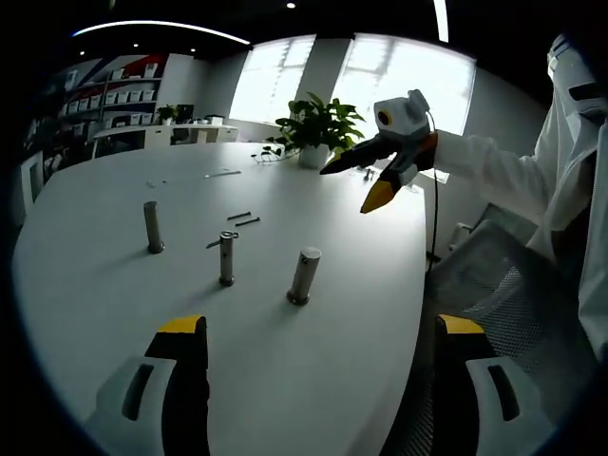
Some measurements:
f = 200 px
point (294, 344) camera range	17 cm
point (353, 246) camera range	36 cm
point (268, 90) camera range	292 cm
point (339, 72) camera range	216 cm
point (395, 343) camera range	19 cm
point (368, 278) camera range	29 cm
